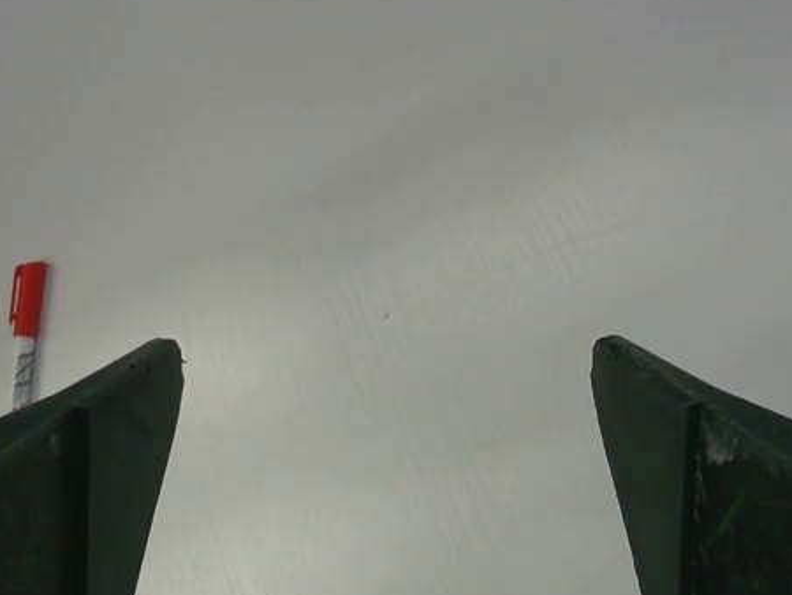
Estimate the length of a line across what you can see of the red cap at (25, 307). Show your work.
Real span ≈ 3.9 cm
Opposite edges: (22, 334), (32, 263)
Apparent span = √((32 - 22)² + (334 - 263)²) = 72 px
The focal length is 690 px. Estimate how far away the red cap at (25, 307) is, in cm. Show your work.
Distance = focal length · real span / apparent span = 690 · 3.9 / 72 = 37.4 cm
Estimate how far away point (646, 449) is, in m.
0.119
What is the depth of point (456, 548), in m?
0.283
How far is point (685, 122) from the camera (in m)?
0.302
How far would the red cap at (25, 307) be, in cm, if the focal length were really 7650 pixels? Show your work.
Distance = focal length · real span / apparent span = 7650 · 3.9 / 72 = 414.4 cm
